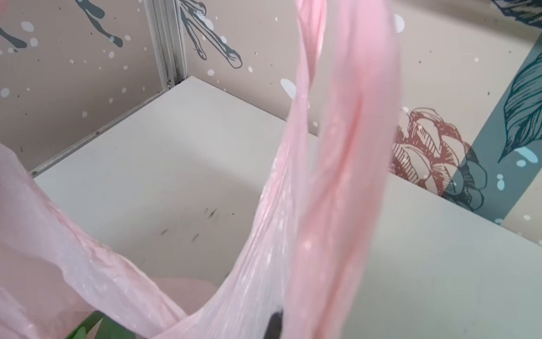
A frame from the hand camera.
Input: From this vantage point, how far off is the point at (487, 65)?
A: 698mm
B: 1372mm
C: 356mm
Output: C
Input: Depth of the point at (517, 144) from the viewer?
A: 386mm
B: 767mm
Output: A
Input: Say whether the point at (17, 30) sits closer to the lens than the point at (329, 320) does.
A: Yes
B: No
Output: B
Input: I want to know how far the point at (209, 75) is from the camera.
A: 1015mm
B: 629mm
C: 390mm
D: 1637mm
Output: B
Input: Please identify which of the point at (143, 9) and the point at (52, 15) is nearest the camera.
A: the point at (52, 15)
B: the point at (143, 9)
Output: A
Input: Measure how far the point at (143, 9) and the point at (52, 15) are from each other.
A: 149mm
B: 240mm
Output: A
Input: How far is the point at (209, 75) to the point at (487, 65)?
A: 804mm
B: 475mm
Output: B
